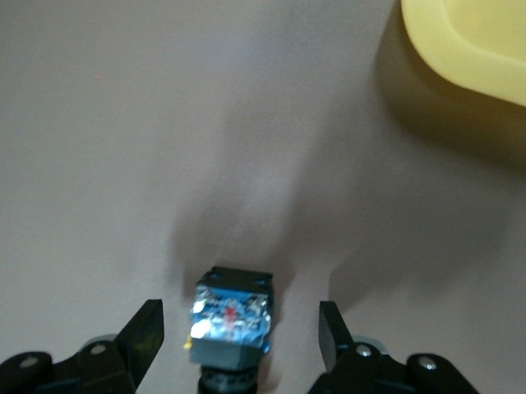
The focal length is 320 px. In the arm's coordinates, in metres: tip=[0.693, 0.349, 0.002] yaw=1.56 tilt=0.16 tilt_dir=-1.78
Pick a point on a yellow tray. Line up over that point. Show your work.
Yellow tray: at (490, 63)
Where the gripper would land: (244, 313)
Gap right in the image ~ 0.100 m
Gap up in the image ~ 0.111 m
Image right, in the arm's axes = (cos(yaw), sin(yaw)) = (cos(1.56), sin(1.56)) = (0.011, 1.000)
Image up, in the arm's axes = (-sin(yaw), cos(yaw)) = (-1.000, 0.011)
Move = gap right * image right + gap up * image up = 0.100 * (0.011, 1.000) + 0.111 * (-1.000, 0.011) = (-0.110, 0.101) m
Target = tip + move = (0.693, 0.349) + (-0.110, 0.101) = (0.583, 0.450) m
Length of the move = sqrt((-0.110)**2 + 0.101**2) = 0.149 m
Lined up before moving (within 0.02 m)? 0.149 >= 0.02, so no
